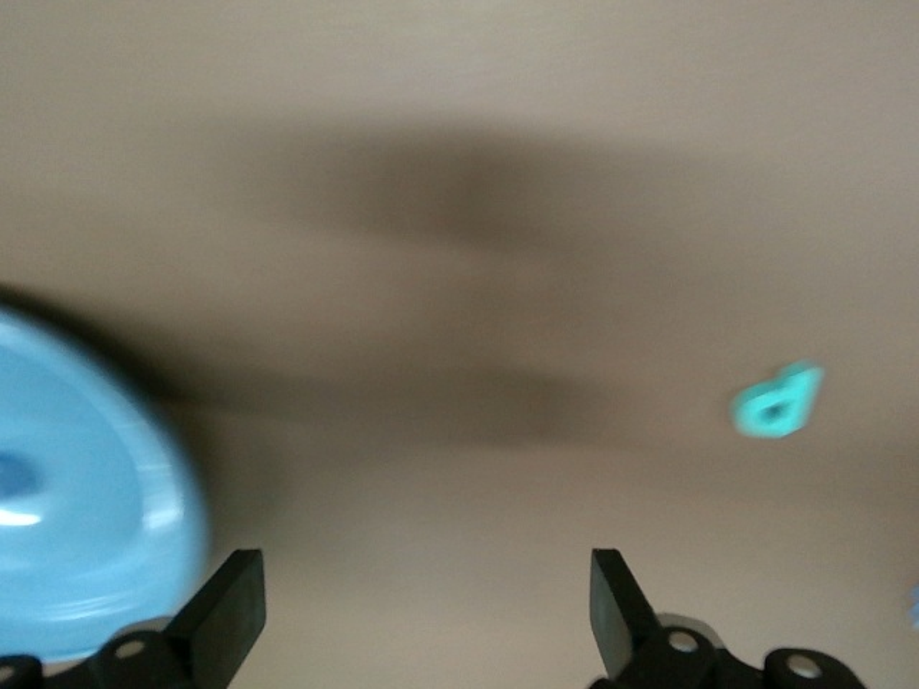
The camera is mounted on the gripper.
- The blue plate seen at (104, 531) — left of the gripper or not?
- Yes.
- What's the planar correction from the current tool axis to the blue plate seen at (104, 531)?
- Left by 6.3in, down by 1.2in.
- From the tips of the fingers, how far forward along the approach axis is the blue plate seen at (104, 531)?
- Around 3.7in.
